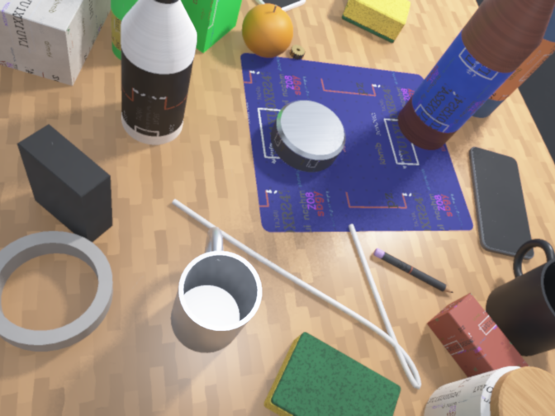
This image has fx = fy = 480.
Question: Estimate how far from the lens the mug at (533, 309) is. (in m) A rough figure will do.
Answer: Approx. 0.47m

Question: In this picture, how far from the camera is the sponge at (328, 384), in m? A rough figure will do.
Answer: Approx. 0.42m

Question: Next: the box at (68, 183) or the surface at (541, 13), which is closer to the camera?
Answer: The box at (68, 183)

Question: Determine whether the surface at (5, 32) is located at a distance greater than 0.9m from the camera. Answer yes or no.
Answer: No

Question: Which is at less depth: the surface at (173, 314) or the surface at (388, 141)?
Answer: The surface at (173, 314)

